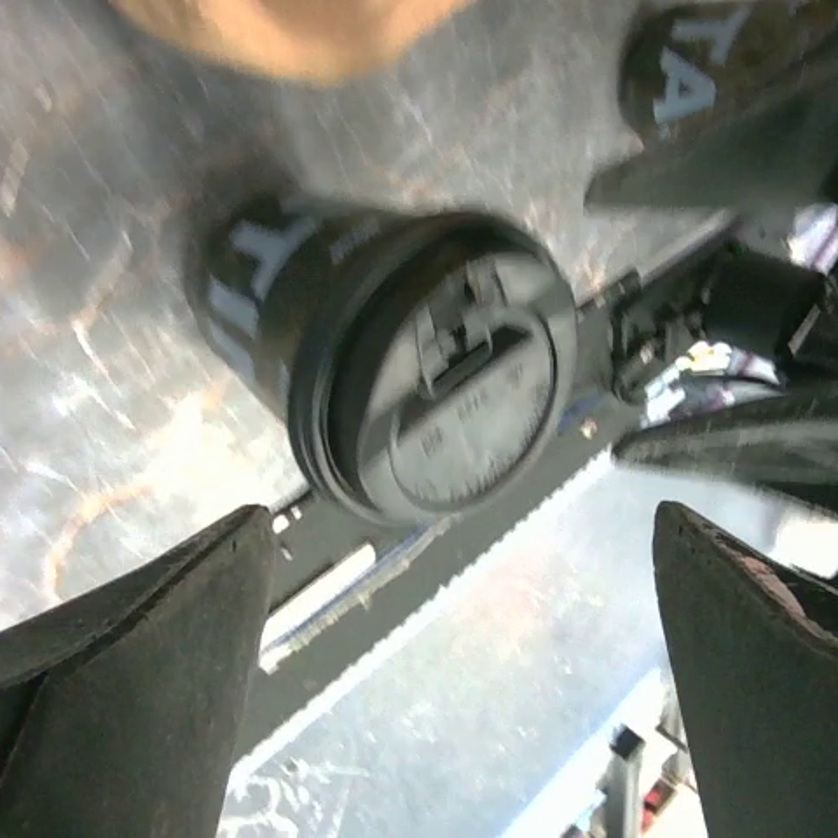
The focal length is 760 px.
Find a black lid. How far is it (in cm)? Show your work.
Location: (449, 367)
Edge pixels: (365, 511), (525, 238)
Size in pixels = √((525 − 365)² + (511 − 238)²) = 316 px
Actual size ≈ 8.0 cm
Distance = focal length × actual size / size in pixels = 760 × 8.0 / 316 = 19.2 cm
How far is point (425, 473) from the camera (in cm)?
20.0
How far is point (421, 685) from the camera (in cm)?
44.7
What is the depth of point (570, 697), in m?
0.623
